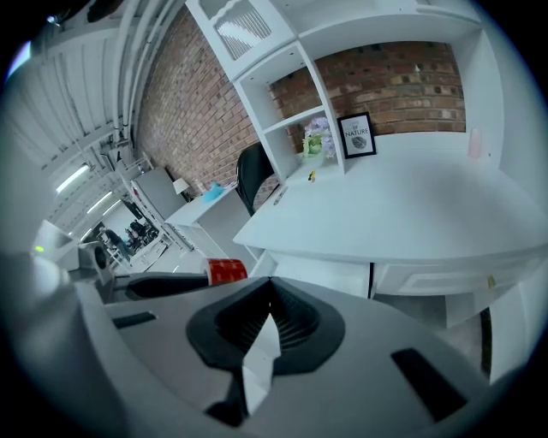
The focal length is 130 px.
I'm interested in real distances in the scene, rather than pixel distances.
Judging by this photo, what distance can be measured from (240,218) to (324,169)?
865 millimetres

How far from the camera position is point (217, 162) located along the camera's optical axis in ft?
3.86

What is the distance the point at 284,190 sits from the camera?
532 mm

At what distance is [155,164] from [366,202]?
3308 millimetres

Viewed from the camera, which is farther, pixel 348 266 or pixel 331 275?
pixel 331 275

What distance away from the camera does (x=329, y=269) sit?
13.83 inches

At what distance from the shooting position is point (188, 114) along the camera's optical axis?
91.8 centimetres

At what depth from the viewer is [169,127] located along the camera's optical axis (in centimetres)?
115.7

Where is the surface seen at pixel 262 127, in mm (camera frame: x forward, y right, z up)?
(478, -37, 363)

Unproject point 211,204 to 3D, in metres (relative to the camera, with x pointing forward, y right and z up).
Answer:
(1.003, -0.493, 0.092)

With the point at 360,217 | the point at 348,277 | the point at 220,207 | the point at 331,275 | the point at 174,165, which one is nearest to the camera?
the point at 360,217

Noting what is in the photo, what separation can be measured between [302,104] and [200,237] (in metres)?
1.26

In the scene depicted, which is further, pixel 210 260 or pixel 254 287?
pixel 210 260

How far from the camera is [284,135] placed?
626 mm

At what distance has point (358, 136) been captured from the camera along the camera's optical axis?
0.48 m

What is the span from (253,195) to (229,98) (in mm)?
788

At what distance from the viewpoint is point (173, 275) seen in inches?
4.22

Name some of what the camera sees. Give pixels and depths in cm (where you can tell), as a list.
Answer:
- roll (227, 271): 12.5 cm
- pink cup (473, 143)
- desk (402, 206)
- small plant (316, 138): 41.0 cm
